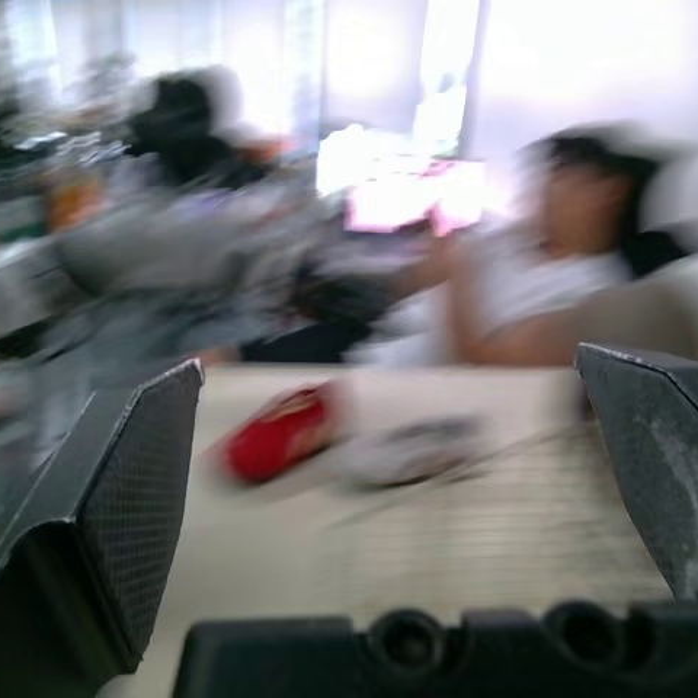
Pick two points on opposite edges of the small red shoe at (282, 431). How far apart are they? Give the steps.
Actual span ~ 6.5 cm
Edges: (268, 406), (300, 462)
Apparent span = sqrt((300 - 268)**2 + (462 - 406)**2) = 64 px
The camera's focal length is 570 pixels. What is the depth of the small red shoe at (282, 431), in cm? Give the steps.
Distance = focal length * actual span / apparent span = 570 * 6.5 / 64 = 57.9 cm
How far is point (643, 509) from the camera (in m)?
0.08
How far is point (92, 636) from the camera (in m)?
0.07
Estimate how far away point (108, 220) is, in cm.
43.3
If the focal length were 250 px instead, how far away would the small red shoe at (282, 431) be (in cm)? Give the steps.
Distance = focal length * actual span / apparent span = 250 * 6.5 / 64 = 25.4 cm
